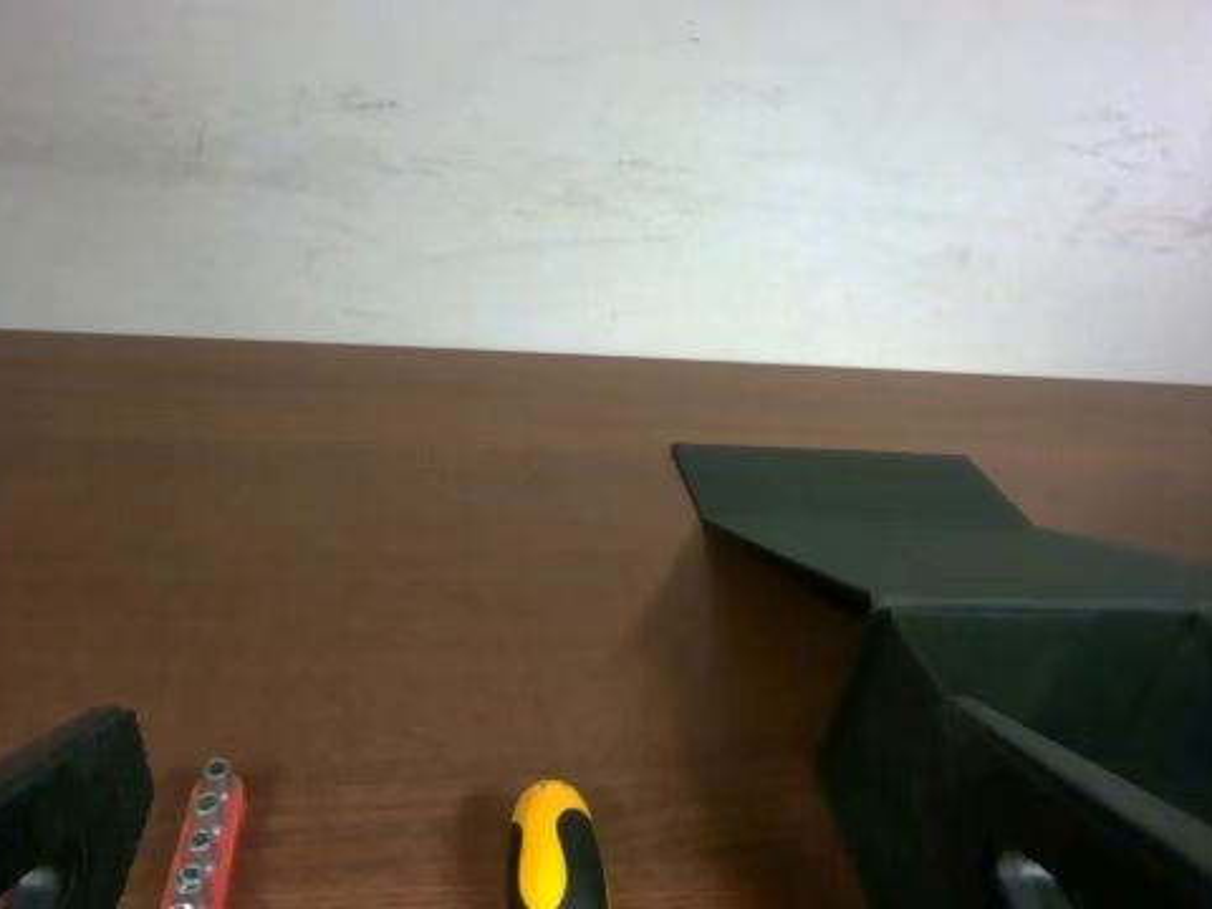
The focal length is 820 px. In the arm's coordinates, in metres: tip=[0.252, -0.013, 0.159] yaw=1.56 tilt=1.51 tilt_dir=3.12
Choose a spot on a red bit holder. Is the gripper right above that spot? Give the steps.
Red bit holder: at (210, 834)
Where the gripper would land: below the picture
Offset right in the picture ≈ -0.086 m
Offset up in the picture ≈ 0.092 m
Picture right, in the arm's axes = (cos(yaw), sin(yaw)) = (cos(1.56), sin(1.56)) = (0.011, 1.000)
Picture up, in the arm's axes = (-sin(yaw), cos(yaw)) = (-1.000, 0.011)
Move = offset right × picture right + offset up × picture up = -0.086 × (0.011, 1.000) + 0.092 × (-1.000, 0.011) = (-0.093, -0.085) m
New position = tip + move = (0.252, -0.013) + (-0.093, -0.085) = (0.159, -0.098) m
Length of the move = √((-0.093)² + (-0.085)²) = 0.126 m
Lined up (within 0.02 m)? 0.126 ≥ 0.02, so no
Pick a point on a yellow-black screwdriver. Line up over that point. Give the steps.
Yellow-black screwdriver: at (556, 867)
Where the gripper would land: below the picture
Offset right in the picture ≈ 0.018 m
Offset up in the picture ≈ 0.079 m
Picture right, in the arm's axes = (cos(yaw), sin(yaw)) = (cos(1.56), sin(1.56)) = (0.011, 1.000)
Picture up, in the arm's axes = (-sin(yaw), cos(yaw)) = (-1.000, 0.011)
Move = offset right × picture right + offset up × picture up = 0.018 × (0.011, 1.000) + 0.079 × (-1.000, 0.011) = (-0.079, 0.019) m
New position = tip + move = (0.252, -0.013) + (-0.079, 0.019) = (0.173, 0.006) m
Length of the move = √((-0.079)² + 0.019²) = 0.081 m
Lined up before the move (within 0.02 m)? 0.081 ≥ 0.02, so no
